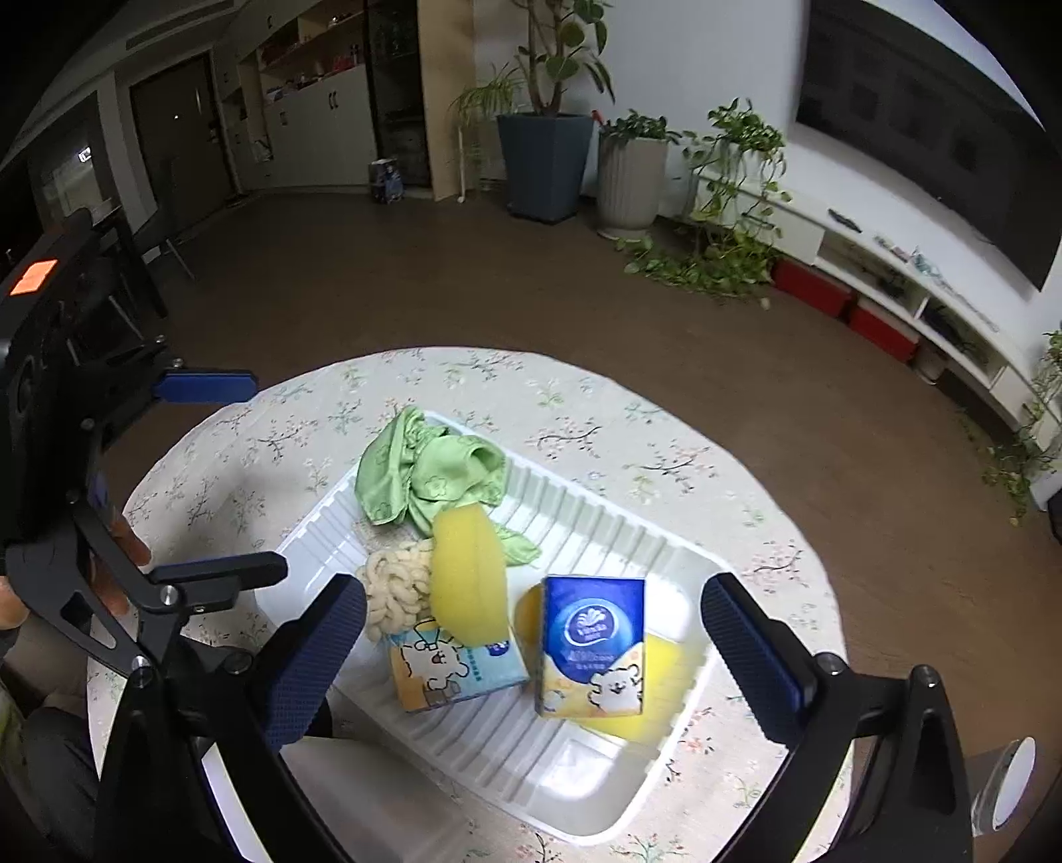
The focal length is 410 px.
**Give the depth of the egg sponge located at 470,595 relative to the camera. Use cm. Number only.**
18.1

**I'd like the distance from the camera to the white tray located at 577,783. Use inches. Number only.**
7.2

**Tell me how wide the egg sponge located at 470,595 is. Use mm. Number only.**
38

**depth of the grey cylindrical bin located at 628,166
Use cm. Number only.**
120.9

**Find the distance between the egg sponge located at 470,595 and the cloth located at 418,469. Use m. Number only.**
0.096

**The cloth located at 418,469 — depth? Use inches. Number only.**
9.7

